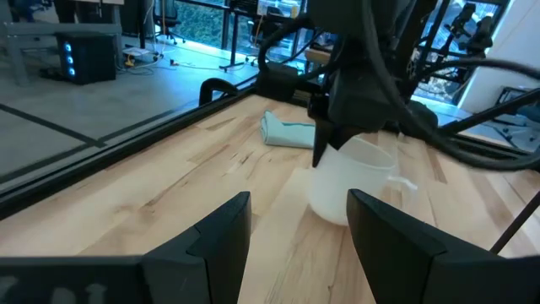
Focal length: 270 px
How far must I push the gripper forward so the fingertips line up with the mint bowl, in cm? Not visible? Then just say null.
null
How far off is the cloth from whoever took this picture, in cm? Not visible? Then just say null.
About 54.5 centimeters
